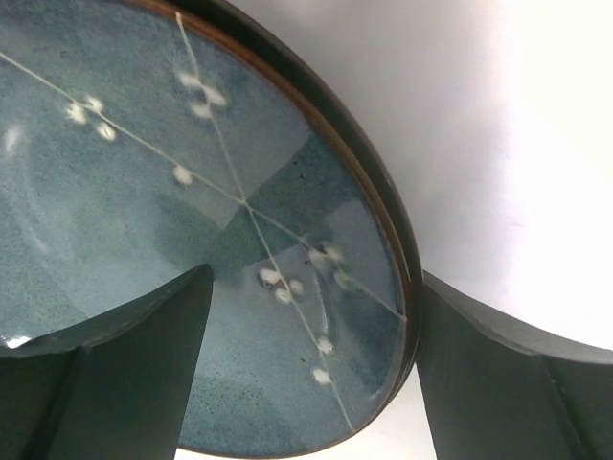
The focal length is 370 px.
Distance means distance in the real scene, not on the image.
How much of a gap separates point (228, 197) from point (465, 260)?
8.9 cm

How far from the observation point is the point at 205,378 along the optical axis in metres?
0.17

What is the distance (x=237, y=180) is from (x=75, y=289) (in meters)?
0.09

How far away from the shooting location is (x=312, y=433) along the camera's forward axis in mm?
164

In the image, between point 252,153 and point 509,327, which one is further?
point 252,153

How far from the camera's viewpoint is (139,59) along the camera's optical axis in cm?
10.2

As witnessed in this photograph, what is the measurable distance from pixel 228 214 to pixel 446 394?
8.7 cm

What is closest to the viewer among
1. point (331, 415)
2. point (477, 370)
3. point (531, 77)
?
point (477, 370)

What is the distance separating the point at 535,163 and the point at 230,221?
100 mm

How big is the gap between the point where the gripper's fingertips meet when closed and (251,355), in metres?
0.04

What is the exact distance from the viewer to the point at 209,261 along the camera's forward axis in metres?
0.14

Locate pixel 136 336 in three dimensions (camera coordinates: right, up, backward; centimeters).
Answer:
(-4.0, -2.4, -8.7)

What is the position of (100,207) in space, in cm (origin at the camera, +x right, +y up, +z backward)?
(-7.7, 1.0, -13.8)

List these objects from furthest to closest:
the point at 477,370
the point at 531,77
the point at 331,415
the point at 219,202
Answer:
the point at 331,415 → the point at 219,202 → the point at 531,77 → the point at 477,370

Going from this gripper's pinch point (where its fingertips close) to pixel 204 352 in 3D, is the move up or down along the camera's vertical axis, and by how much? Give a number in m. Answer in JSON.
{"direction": "down", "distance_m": 0.033}

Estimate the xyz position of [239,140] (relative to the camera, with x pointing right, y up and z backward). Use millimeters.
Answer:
(-20, 28, -110)

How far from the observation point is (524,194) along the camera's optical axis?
4.75 inches

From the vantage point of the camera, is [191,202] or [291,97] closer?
[291,97]

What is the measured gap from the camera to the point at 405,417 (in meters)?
0.19

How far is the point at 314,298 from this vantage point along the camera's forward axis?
134 millimetres

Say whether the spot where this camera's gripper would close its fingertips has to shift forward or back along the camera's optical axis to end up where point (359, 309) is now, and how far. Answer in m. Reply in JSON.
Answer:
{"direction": "back", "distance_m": 0.020}

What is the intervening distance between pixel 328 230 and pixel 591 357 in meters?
0.07

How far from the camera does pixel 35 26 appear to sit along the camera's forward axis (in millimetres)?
103

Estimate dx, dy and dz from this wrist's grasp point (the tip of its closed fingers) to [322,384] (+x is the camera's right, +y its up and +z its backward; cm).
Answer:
(0.7, -4.4, -0.3)

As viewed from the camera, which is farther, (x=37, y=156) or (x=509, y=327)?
(x=37, y=156)

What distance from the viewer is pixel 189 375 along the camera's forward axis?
0.409ft

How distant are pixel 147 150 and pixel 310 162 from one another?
0.06 metres
